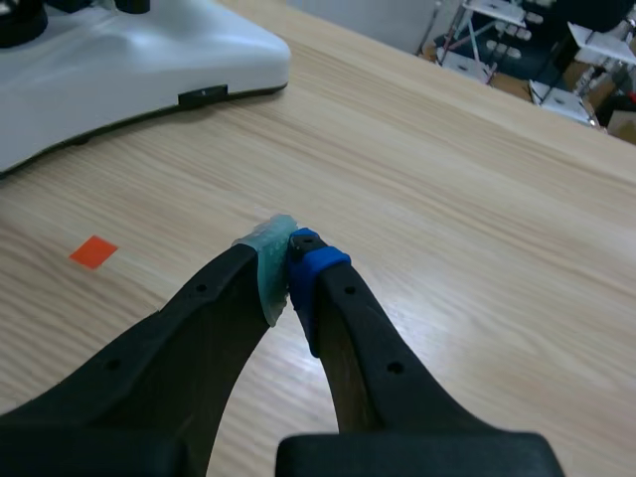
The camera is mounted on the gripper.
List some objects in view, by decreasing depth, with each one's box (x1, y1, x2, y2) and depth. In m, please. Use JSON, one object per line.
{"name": "cardboard box", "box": [563, 39, 636, 109], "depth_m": 1.206}
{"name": "cardboard box", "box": [419, 45, 532, 101], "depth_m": 1.044}
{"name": "white metal stand", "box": [529, 80, 595, 125], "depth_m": 1.027}
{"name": "white metal stand", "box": [568, 23, 636, 66], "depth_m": 0.905}
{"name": "white robot base", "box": [0, 0, 290, 174], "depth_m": 0.251}
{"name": "orange square sticker", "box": [70, 236, 118, 270], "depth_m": 0.236}

